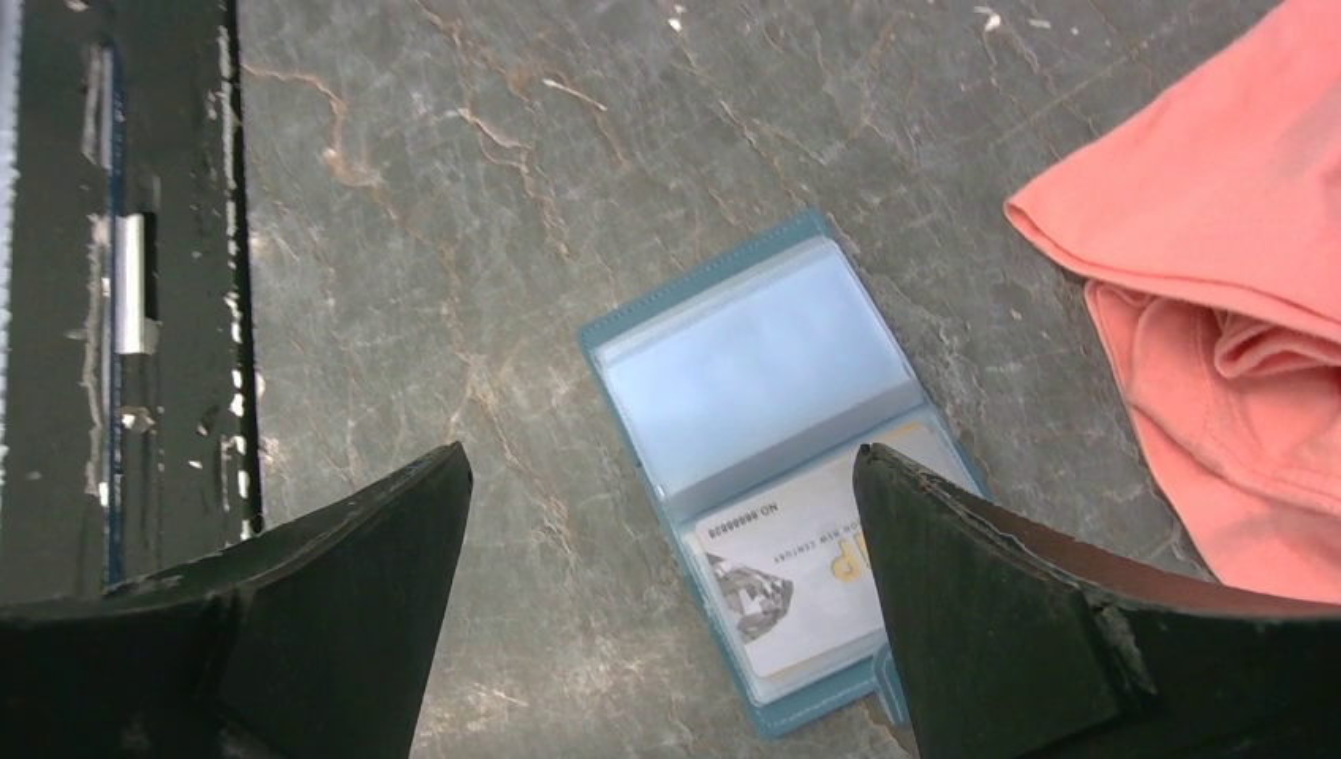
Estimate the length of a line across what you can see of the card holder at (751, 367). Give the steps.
True span ≈ 10.0 cm
Opposite edges: (667, 533), (930, 407)
Apparent span = sqrt((930 - 667)^2 + (533 - 407)^2) = 292 px
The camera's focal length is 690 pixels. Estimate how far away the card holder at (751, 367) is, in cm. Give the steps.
Depth = focal length * true span / apparent span = 690 * 10.0 / 292 = 23.6 cm
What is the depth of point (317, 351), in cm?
28.6
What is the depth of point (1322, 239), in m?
0.19
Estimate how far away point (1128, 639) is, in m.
0.06
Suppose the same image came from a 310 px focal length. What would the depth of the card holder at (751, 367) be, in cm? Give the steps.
Depth = focal length * true span / apparent span = 310 * 10.0 / 292 = 10.6 cm
